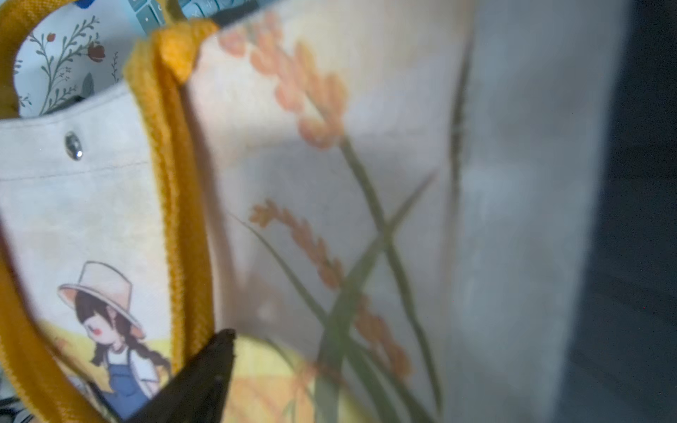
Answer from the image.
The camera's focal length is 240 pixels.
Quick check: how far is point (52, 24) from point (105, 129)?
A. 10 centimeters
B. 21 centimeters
B.
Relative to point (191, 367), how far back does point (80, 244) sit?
7 centimeters.
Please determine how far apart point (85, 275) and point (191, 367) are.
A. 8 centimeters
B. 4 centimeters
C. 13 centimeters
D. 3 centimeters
C.
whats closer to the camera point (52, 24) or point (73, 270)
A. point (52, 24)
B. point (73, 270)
B.
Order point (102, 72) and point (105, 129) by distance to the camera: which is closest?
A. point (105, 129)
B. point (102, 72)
A.
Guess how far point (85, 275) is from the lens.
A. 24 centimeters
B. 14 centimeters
B.
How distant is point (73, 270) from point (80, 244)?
2 centimeters.
